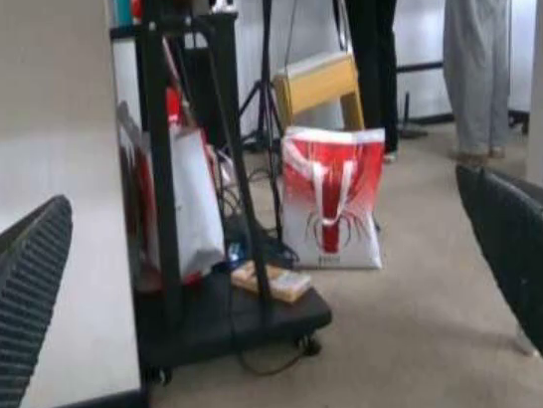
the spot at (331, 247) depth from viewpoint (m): 1.44
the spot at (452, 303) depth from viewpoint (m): 1.27
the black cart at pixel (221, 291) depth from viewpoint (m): 1.18
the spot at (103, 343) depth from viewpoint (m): 0.88
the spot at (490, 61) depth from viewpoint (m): 2.35
